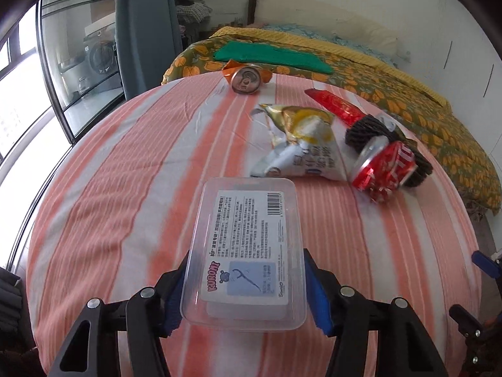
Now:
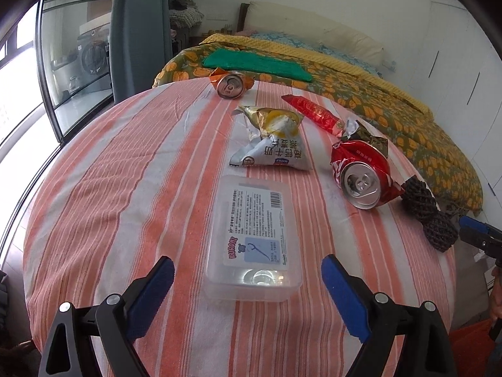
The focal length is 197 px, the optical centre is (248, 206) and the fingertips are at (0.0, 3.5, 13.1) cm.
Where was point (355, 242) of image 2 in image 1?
[392, 266]
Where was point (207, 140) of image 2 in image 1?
[222, 145]
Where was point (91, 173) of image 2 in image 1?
[90, 189]
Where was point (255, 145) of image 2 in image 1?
[280, 152]
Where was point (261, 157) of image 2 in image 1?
[289, 168]
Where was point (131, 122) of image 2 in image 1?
[135, 126]
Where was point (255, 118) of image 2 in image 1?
[279, 118]
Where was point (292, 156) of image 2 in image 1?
[325, 165]
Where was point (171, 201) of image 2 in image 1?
[182, 227]
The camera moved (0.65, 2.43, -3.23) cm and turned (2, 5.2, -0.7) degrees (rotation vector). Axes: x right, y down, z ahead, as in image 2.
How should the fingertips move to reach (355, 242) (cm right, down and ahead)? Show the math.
In image 1: (392, 266)
Lens distortion: too large to triangulate
Depth ≈ 17.0 cm
Right of the camera ≈ 10.5 cm
Down from the camera ≈ 3.5 cm
From the fingertips = (right, down, depth) - fingertips = (10.5, 3.5, 17.0) - (0.0, 3.5, 13.1) = (10.5, 0.0, 3.9) cm
Would the fingertips close on that exact spot? no
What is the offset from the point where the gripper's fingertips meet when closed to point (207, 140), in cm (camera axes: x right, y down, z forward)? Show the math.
In image 1: (222, 145)
Lens distortion: too large to triangulate
Depth ≈ 23.3 cm
Right of the camera ≈ -5.1 cm
Down from the camera ≈ -8.3 cm
From the fingertips = (right, down, depth) - fingertips = (-5.1, -8.3, 23.3) - (0.0, 3.5, 13.1) = (-5.1, -11.8, 10.2) cm
Would the fingertips close on that exact spot? no
